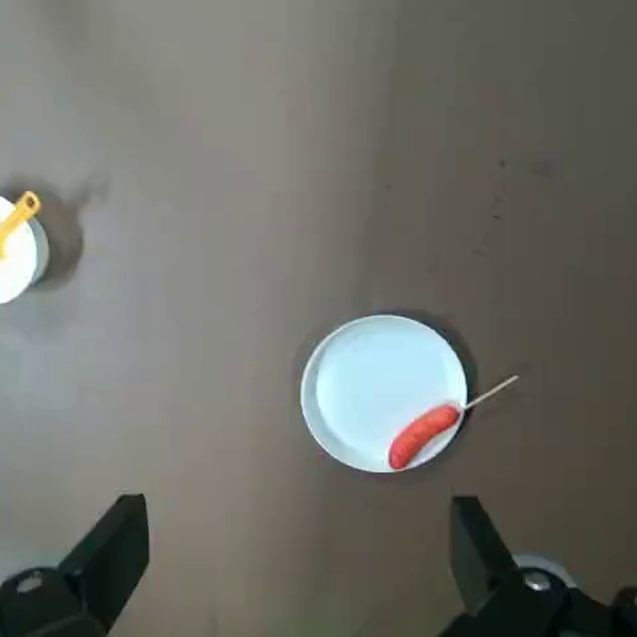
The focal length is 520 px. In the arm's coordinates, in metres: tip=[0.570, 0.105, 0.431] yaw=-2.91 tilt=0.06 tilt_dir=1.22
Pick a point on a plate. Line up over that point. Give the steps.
Plate: at (369, 380)
Going straight down, the gripper lands at: (337, 307)
Error right in the image ≈ 0.036 m
Error up in the image ≈ -0.082 m
Image right, in the arm's axes = (cos(yaw), sin(yaw)) = (cos(-2.91), sin(-2.91)) = (-0.973, -0.230)
Image up, in the arm's axes = (-sin(yaw), cos(yaw)) = (0.230, -0.973)
Move = error right × image right + error up × image up = 0.036 × (-0.973, -0.230) + (-0.082) × (0.230, -0.973) = (-0.054, 0.072) m
Goal = tip + move = (0.570, 0.105) + (-0.054, 0.072) = (0.516, 0.177) m
Length of the move = √((-0.054)² + 0.072²) = 0.090 m
Lined up before the move (within 0.02 m)? 0.090 ≥ 0.02, so no
